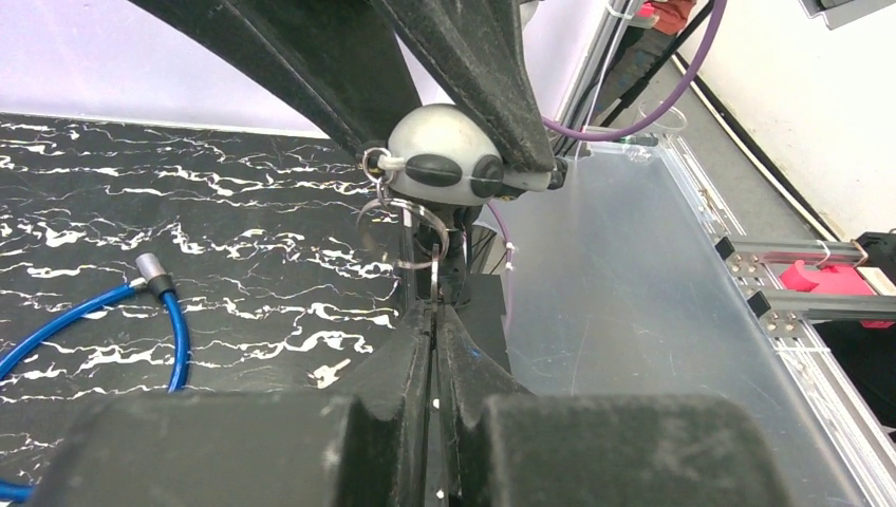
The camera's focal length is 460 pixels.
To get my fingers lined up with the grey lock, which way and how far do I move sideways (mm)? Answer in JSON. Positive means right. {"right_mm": 3}
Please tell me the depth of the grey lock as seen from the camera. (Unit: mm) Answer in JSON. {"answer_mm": 91}
